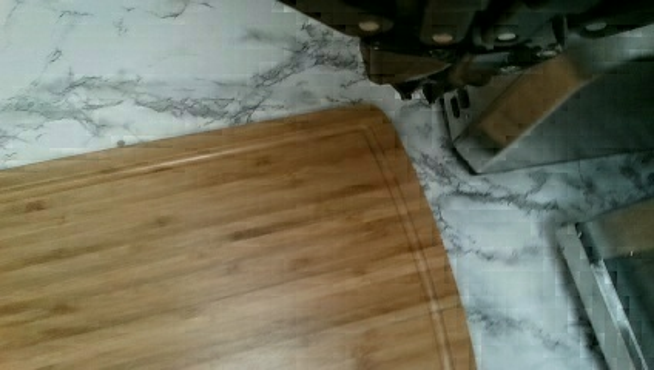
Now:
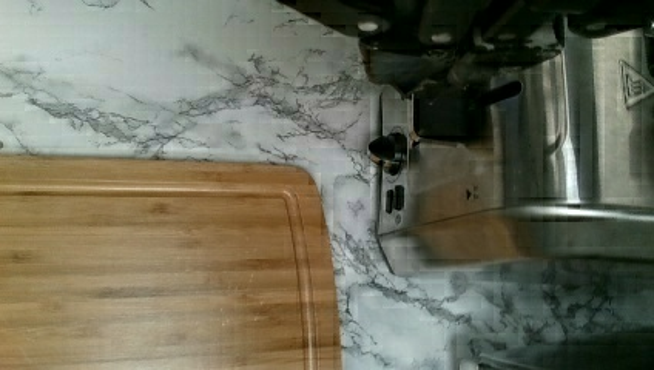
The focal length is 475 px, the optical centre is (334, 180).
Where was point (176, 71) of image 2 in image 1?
[244, 53]
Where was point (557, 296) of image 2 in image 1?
[634, 169]
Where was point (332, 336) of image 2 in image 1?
[433, 237]
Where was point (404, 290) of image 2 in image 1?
[489, 191]
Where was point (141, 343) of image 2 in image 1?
[275, 270]
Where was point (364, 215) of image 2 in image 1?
[434, 135]
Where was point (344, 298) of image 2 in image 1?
[436, 209]
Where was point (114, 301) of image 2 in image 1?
[245, 241]
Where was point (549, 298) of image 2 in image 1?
[627, 171]
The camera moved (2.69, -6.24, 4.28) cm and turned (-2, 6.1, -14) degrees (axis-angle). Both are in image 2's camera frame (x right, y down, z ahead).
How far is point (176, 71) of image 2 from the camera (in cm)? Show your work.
Match in image 1: (244, 53)
Lens distortion: small
Without the rotation = (244, 53) rotated by (2, -6.1, 14) degrees = (227, 7)
Parallax in y = 7 - 71 = -64 px
Pixels from centre = 7 - 180 = -173 px
Depth = (focal length * move down - pixels from centre * move ahead) / parallax = (475 * (-6.24) - (-173) * 4.28) / (-64) = (-2964 - (-740.44)) / (-64) = -2223.56 / (-64) = 34.7 cm
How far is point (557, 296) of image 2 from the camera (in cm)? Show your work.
Match in image 1: (634, 169)
Lens distortion: small
Without the rotation = (634, 169) rotated by (2, -6.1, 14) degrees = (564, 216)
Parallax in y = 216 - 296 = -80 px
Pixels from centre = 216 - 180 = 36 px
Depth = (focal length * move down - pixels from centre * move ahead) / parallax = (475 * (-6.24) - 36 * 4.28) / (-80) = (-2964 - 154.08) / (-80) = -3118.08 / (-80) = 39.0 cm
